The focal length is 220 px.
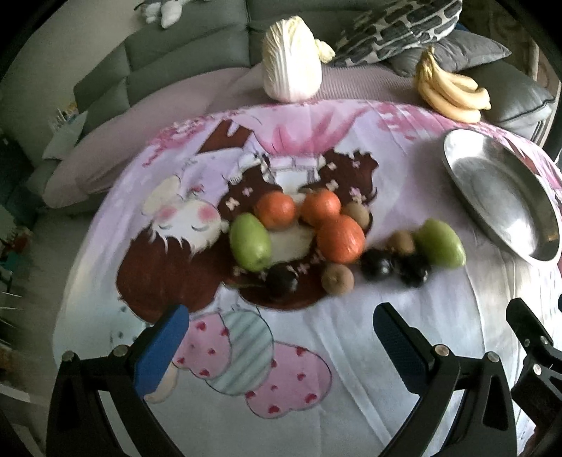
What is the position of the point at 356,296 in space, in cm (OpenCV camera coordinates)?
(6.3, 5.6, 16.6)

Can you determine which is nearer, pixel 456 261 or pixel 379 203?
pixel 456 261

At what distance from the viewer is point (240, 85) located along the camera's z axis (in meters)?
0.51

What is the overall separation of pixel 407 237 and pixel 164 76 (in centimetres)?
127.4

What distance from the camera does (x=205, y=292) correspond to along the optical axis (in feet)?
0.62

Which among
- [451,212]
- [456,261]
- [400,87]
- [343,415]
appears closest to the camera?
[343,415]

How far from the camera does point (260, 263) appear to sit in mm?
186

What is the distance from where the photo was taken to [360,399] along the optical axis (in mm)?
116

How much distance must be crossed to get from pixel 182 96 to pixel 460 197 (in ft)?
2.67

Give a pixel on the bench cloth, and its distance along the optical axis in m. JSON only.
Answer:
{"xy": [352, 353], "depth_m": 0.140}

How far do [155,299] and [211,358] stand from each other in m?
0.09

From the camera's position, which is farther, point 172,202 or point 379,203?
point 172,202

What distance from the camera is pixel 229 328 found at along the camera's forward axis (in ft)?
0.55

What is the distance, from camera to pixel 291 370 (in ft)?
0.46

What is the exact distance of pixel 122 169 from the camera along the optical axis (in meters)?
0.60

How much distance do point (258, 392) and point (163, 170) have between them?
1.081 ft

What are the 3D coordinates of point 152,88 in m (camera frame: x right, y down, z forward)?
(-0.713, -0.801, 0.864)

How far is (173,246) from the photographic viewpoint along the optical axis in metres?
0.22
